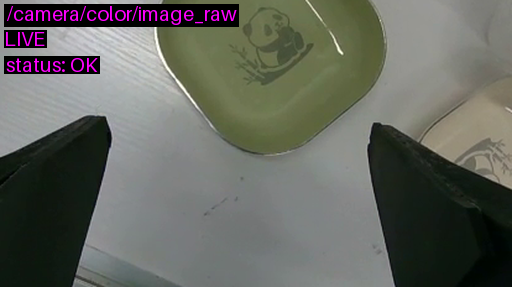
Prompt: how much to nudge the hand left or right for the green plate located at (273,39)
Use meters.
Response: right: 0.019 m

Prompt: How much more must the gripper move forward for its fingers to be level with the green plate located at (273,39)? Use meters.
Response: about 0.172 m

